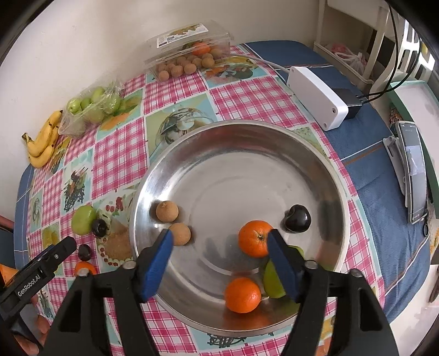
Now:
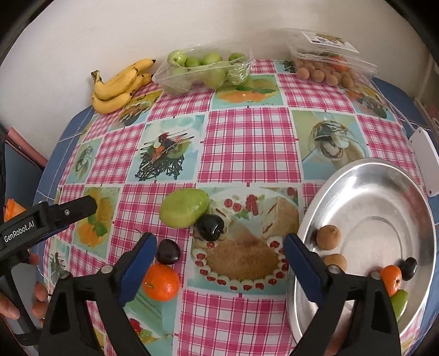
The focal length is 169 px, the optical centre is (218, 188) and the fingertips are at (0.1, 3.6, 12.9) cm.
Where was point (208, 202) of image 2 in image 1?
[97, 211]
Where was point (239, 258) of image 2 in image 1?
[119, 244]
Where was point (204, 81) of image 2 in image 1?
[90, 119]
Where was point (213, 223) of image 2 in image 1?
[97, 224]
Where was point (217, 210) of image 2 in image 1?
[103, 215]
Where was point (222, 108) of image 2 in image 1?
[102, 137]
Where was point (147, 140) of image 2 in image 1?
[66, 181]
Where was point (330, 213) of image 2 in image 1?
[166, 191]
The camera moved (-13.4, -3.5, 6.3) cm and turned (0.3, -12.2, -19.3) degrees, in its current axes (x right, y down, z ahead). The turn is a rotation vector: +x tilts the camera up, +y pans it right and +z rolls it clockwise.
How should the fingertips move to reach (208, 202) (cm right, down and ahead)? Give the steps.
In image 1: (97, 211)
Lens distortion: too large to triangulate
Estimated depth ≈ 17.3 cm
Right of the camera = (x − centre x) × depth / focal length = (208 − 218) × 17.3 / 169 = -1.0 cm
Down from the camera = (y − centre y) × depth / focal length = (202 − 188) × 17.3 / 169 = 1.4 cm
From the fingertips = (right, down, depth) − fingertips = (-1.0, 1.4, 17.3) − (0.1, 3.6, 12.9) = (-1.1, -2.2, 4.4) cm
Between the fingers? no
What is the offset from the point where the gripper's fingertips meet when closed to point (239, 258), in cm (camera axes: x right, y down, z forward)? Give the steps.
In image 1: (119, 244)
Lens distortion: too large to triangulate
Estimated depth ≈ 16.0 cm
Right of the camera ≈ 2.1 cm
Down from the camera ≈ 7.2 cm
From the fingertips = (right, down, depth) − fingertips = (2.1, 7.2, 16.0) − (0.1, 3.6, 12.9) = (2.0, 3.6, 3.1) cm
Between the fingers? no
